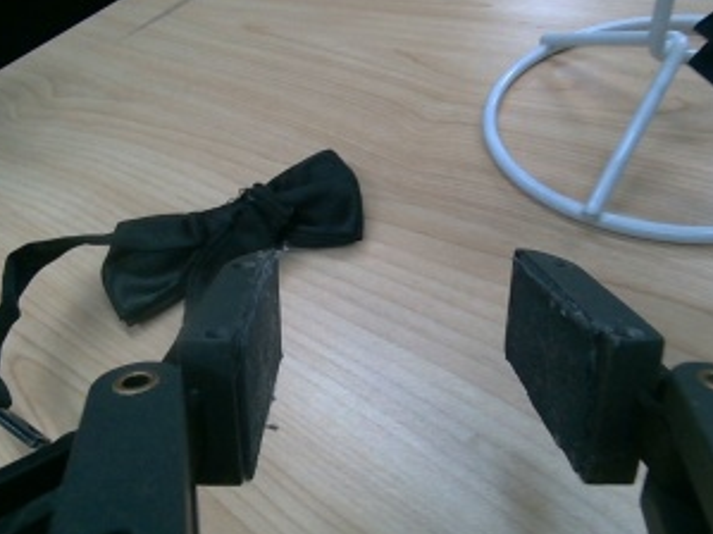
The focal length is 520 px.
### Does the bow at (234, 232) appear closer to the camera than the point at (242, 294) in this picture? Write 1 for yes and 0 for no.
0

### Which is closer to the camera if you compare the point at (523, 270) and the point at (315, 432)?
point at (523, 270)

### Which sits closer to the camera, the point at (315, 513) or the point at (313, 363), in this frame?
point at (315, 513)

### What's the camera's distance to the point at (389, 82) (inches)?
10.0

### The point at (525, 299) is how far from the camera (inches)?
3.7

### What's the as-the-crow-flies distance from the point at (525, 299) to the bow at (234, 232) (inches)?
4.4

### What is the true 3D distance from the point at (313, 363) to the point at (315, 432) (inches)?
0.9

